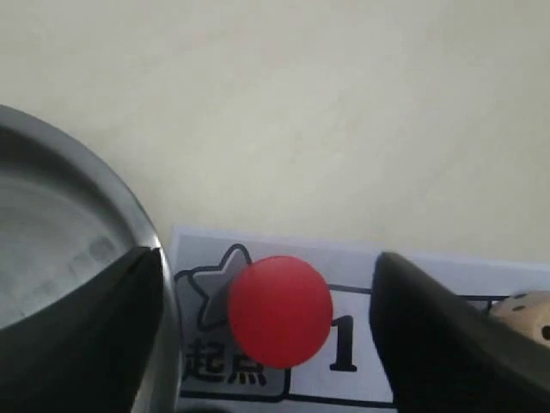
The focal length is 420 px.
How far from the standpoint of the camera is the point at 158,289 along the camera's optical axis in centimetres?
11.4

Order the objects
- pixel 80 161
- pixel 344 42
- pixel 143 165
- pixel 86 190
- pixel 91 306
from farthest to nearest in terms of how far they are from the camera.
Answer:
pixel 344 42, pixel 143 165, pixel 86 190, pixel 80 161, pixel 91 306

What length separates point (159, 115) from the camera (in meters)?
0.200

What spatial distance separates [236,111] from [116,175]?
0.263ft

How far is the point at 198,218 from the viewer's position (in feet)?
0.625

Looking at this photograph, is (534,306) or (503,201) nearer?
(534,306)

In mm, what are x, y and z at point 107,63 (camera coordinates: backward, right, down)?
(-204, -79, -59)

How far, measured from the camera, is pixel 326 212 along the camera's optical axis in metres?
0.199

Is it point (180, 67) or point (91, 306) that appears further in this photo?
point (180, 67)

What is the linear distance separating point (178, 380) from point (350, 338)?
81mm

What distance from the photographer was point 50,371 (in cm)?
6.1

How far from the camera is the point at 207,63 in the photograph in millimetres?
210

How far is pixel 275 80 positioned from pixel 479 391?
17.2cm

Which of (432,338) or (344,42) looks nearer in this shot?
(432,338)

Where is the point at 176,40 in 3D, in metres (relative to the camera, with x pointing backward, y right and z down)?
(-0.211, -0.048, -0.073)

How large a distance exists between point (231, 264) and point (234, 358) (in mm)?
38

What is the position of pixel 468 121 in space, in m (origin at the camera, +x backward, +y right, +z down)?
(-0.220, 0.101, -0.034)

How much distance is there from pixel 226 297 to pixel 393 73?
140mm

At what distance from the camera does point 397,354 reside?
0.101 m

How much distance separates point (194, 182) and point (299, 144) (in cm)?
5.4

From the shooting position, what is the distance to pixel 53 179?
17.6 cm

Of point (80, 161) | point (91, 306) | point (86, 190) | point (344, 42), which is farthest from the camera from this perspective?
point (344, 42)

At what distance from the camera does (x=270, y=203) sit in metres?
0.196
